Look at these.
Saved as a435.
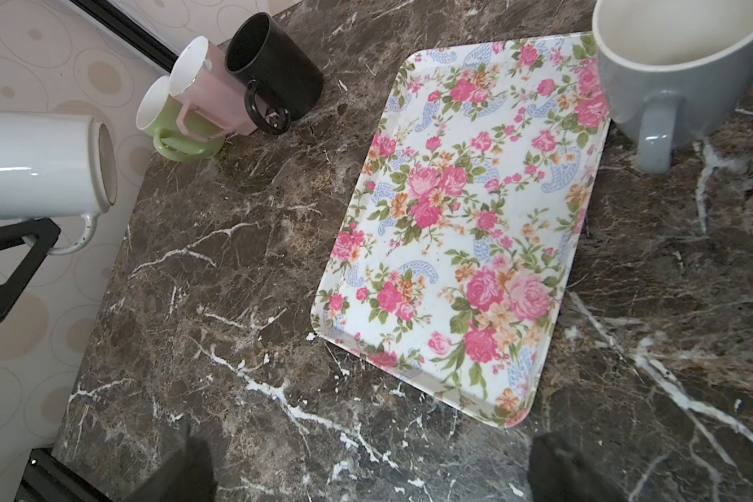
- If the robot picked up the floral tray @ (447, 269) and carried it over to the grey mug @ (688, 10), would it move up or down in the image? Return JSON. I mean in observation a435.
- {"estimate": "up"}
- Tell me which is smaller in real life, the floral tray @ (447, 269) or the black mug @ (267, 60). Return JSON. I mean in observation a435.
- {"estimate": "black mug"}
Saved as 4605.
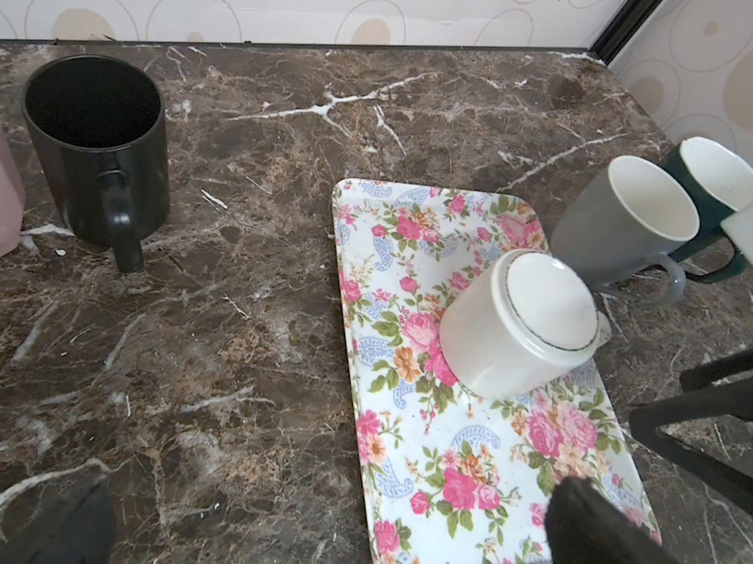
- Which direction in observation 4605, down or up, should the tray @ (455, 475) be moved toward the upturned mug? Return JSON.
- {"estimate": "up"}
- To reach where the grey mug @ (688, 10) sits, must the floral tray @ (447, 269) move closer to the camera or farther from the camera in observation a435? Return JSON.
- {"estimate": "closer"}
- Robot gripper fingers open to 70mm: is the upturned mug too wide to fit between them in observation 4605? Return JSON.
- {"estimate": true}
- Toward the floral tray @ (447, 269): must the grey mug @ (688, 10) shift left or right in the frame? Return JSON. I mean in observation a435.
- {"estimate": "left"}
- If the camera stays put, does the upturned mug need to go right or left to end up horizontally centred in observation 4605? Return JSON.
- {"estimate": "left"}
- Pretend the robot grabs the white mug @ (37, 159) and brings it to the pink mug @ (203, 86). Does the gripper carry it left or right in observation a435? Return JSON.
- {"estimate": "right"}
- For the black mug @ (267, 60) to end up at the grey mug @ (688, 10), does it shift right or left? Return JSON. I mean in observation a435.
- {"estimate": "right"}
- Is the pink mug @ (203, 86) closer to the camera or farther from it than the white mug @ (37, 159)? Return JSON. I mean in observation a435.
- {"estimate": "farther"}
